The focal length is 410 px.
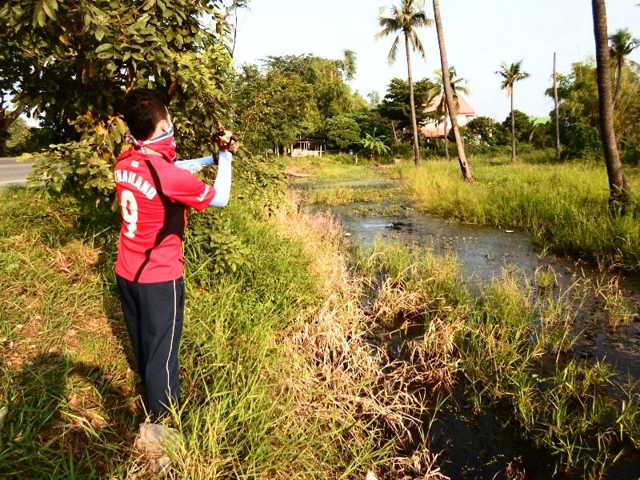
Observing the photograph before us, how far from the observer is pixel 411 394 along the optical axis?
11.0ft

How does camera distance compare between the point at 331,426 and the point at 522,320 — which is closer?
the point at 331,426

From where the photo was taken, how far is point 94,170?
275cm

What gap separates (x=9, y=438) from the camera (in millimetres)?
2064

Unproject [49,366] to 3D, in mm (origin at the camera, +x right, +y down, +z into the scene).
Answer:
(-1772, 825, 2654)

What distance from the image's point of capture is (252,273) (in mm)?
4078

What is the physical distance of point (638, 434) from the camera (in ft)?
9.35

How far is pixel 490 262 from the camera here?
700 cm

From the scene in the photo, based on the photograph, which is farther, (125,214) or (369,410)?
(369,410)

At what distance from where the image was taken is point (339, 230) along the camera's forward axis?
9031 millimetres

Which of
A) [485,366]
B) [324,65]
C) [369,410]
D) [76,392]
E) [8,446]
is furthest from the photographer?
[324,65]

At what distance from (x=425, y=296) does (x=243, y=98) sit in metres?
8.32

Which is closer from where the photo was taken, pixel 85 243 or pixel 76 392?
pixel 76 392

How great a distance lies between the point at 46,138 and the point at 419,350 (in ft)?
14.9

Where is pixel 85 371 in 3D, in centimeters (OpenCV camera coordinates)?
(-156, 87, 269)

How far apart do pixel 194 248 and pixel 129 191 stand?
1.71 metres

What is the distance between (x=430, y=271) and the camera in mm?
5598

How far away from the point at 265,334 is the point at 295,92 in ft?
69.5

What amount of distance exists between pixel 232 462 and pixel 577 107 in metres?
34.4

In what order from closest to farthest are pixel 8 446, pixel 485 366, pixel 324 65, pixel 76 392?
pixel 8 446
pixel 76 392
pixel 485 366
pixel 324 65

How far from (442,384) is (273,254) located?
7.25 ft

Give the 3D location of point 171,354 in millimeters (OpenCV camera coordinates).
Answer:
(-849, 652, 2320)

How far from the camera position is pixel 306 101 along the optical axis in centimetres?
2769
